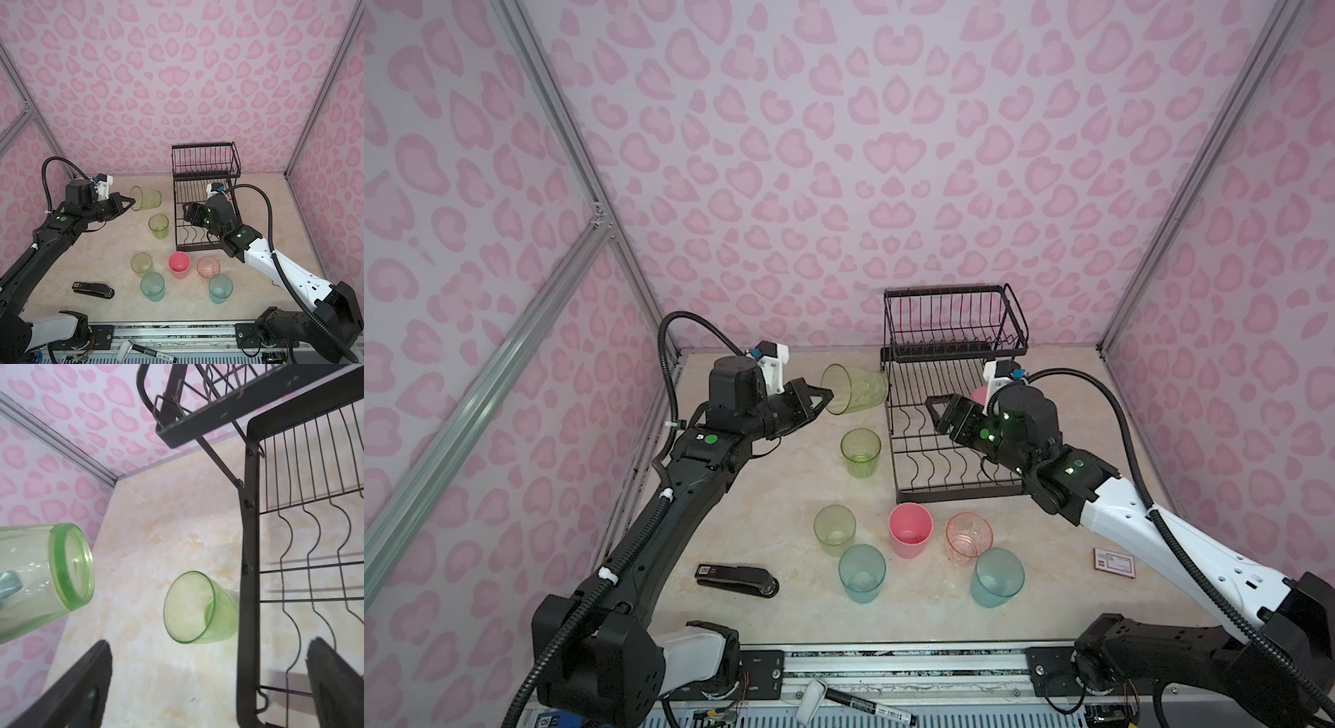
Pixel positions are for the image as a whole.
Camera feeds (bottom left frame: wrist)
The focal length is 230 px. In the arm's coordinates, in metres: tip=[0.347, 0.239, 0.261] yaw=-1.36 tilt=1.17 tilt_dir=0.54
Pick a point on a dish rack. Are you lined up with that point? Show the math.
Dish rack: pixel (248, 563)
Where the gripper would land if lowered straight down: (341, 674)
Offset right in the picture ≈ -0.061 m
Offset up in the picture ≈ 0.112 m
Picture right, in the arm's axes = (cos(yaw), sin(yaw)) = (cos(-1.36), sin(-1.36)) = (0.209, -0.978)
Picture up, in the arm's axes = (-sin(yaw), cos(yaw)) = (0.978, 0.209)
Move = offset right · picture right + offset up · picture up = -0.061 · (0.209, -0.978) + 0.112 · (0.978, 0.209) = (0.097, 0.083) m
Target = tip + move = (0.347, 0.239) + (0.097, 0.083) = (0.444, 0.322) m
Length of the move = √(0.097² + 0.083²) = 0.128 m
Lined up (within 0.02 m)? 0.128 ≥ 0.02, so no
